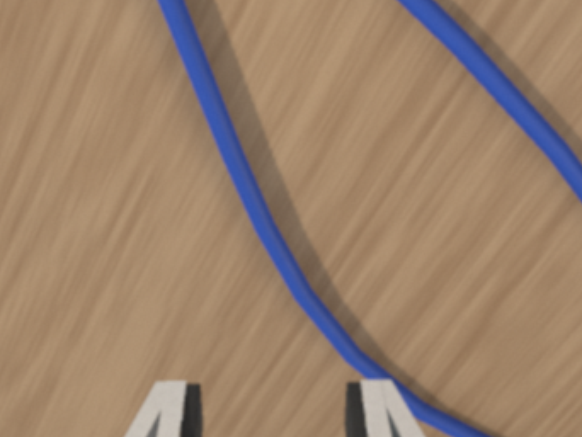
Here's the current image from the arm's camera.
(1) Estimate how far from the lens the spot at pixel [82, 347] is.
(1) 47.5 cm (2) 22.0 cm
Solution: (2) 22.0 cm
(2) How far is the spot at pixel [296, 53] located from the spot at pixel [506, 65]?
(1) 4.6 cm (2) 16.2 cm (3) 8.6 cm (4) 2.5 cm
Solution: (1) 4.6 cm
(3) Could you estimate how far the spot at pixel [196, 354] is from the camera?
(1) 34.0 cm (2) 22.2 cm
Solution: (2) 22.2 cm
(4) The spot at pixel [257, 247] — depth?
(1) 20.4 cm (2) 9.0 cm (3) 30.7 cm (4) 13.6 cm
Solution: (1) 20.4 cm
